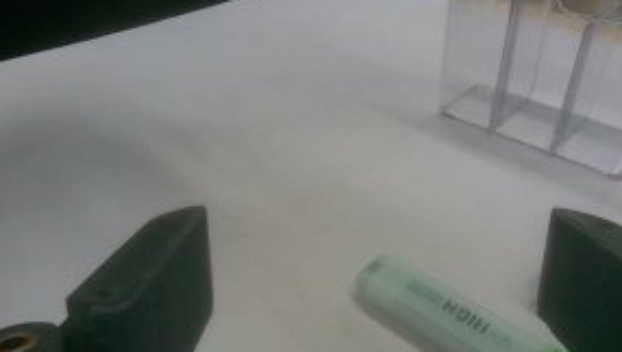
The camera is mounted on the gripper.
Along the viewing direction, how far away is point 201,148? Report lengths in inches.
12.6 in

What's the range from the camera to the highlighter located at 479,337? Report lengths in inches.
6.9 in

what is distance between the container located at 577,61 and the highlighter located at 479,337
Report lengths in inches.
6.4 in

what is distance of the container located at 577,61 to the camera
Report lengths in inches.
9.8 in

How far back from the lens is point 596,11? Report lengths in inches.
11.2 in

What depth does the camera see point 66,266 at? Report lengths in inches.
9.5 in

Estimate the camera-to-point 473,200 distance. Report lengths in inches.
10.2 in

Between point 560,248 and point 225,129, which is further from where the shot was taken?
point 225,129

